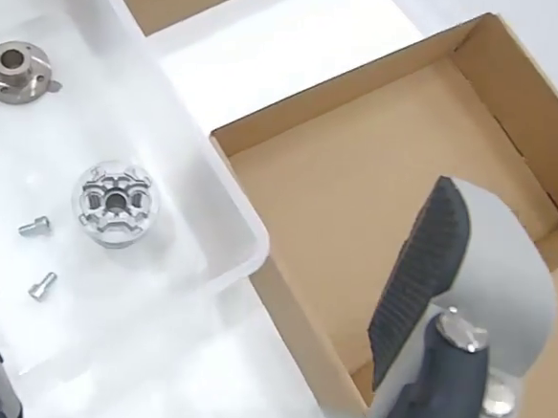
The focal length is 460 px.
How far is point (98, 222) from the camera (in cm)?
32.1
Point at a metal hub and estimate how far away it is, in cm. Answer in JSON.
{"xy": [17, 71], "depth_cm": 35.9}
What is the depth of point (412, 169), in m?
0.416
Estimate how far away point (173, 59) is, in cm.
40.9
